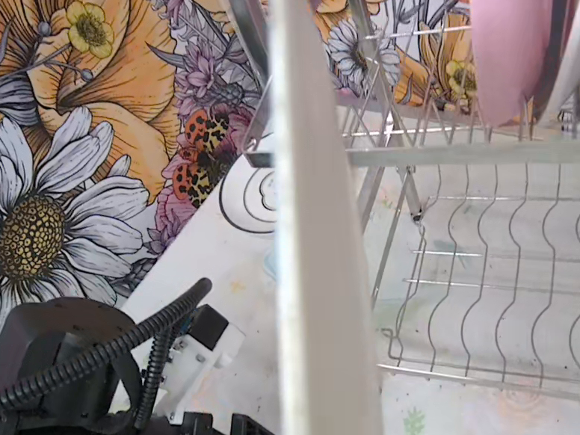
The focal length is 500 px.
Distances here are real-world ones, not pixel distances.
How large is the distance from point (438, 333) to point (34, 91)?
525 mm

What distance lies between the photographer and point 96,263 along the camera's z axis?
739mm

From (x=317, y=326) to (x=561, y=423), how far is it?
0.459 metres

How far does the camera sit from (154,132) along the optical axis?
766 millimetres

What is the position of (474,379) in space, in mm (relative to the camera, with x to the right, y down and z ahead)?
(185, 151, 468)

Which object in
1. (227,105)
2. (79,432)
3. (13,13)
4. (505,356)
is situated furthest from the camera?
(227,105)

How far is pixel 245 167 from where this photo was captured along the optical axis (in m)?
0.779

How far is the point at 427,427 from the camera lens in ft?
1.508

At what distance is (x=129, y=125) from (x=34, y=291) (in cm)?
23.3

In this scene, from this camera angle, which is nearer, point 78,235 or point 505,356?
point 505,356

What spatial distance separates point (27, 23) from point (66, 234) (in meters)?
0.232

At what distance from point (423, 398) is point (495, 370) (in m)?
0.077

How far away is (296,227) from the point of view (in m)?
0.065

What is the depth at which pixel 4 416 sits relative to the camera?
304 mm

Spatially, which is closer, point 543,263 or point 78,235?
point 543,263

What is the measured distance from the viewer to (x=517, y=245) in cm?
54.2

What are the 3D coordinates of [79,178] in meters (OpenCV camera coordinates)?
(-0.261, -0.043, 0.700)

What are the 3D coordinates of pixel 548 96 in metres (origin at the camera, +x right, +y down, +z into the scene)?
(0.129, -0.056, 0.237)

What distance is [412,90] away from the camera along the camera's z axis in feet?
2.508

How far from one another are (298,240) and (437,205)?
0.585 metres

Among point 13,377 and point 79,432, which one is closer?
point 13,377

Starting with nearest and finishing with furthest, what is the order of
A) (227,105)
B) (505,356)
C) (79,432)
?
(79,432)
(505,356)
(227,105)

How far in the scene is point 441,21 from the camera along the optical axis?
0.656 meters
